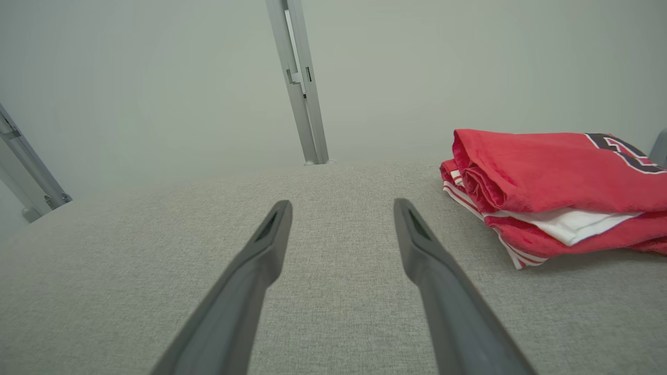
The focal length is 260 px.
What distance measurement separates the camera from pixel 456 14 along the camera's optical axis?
561 millimetres

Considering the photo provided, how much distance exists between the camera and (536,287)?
19.7 centimetres

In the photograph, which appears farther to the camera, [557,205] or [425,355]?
[557,205]

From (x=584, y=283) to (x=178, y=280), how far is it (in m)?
0.36

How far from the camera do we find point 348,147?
74.7cm

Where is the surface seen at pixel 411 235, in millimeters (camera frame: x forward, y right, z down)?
(86, 27, 17)

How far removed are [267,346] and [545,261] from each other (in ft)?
0.79

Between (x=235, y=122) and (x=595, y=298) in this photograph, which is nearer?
(x=595, y=298)

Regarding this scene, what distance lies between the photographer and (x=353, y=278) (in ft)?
0.75

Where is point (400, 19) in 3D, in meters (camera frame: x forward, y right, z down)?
(0.576, 0.154, -0.378)

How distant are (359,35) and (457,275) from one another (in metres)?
0.65

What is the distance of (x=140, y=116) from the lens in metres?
0.76

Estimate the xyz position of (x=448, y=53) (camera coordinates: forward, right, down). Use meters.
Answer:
(0.602, 0.274, -0.315)

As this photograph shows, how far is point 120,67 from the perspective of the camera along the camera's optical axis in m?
0.69

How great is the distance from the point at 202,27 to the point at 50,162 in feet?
2.64

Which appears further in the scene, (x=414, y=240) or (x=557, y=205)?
(x=557, y=205)

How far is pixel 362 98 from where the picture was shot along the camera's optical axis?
2.207ft

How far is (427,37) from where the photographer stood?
0.59 metres

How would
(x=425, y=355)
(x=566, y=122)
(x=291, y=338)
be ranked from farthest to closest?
1. (x=566, y=122)
2. (x=291, y=338)
3. (x=425, y=355)

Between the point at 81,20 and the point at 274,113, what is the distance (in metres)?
0.56

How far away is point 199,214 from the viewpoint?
0.36 metres

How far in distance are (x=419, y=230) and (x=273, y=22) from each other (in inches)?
26.82

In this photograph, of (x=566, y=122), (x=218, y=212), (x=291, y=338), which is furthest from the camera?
(x=566, y=122)
